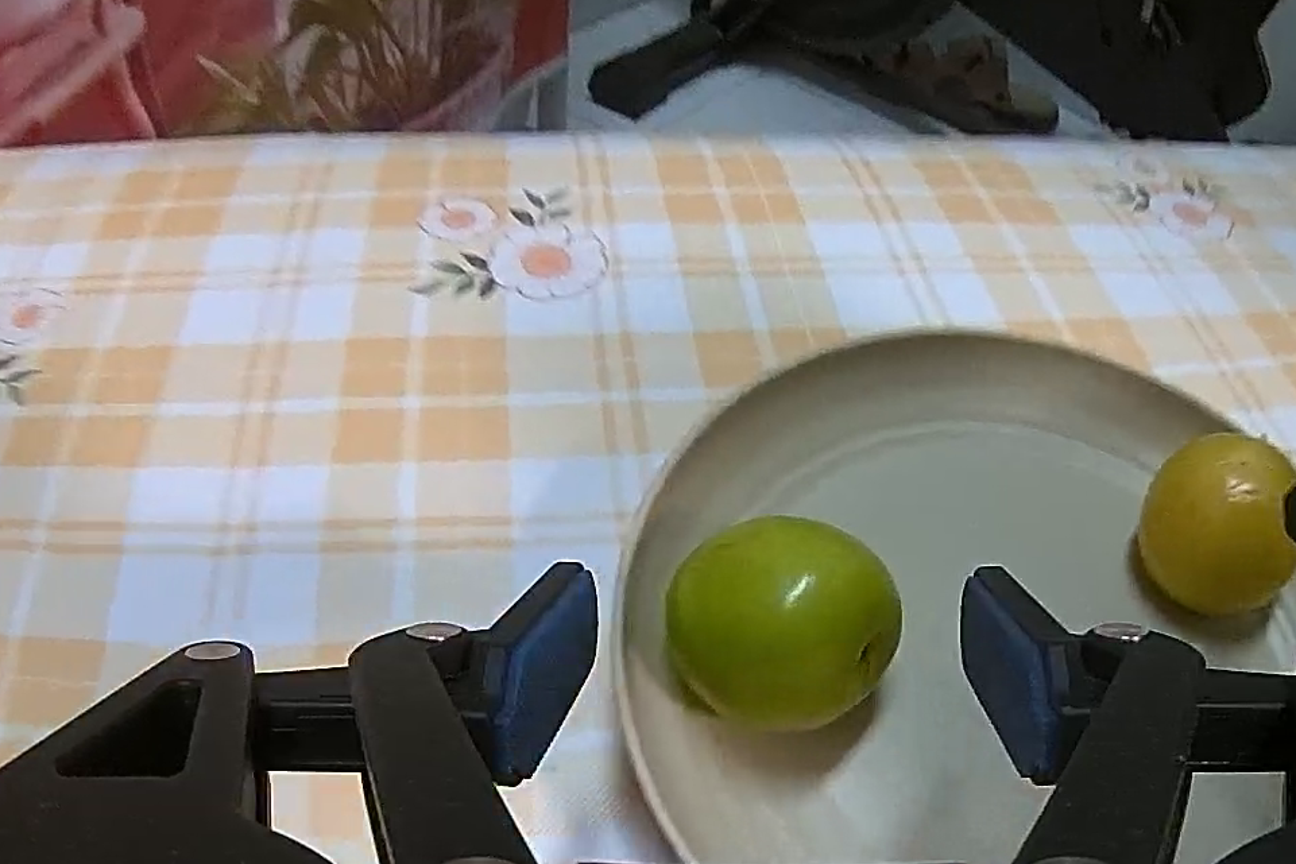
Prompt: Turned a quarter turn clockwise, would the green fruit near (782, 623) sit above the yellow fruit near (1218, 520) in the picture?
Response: yes

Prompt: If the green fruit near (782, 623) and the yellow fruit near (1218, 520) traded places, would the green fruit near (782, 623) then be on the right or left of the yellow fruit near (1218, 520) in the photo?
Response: right

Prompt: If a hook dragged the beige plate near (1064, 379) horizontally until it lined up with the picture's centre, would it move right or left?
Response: left

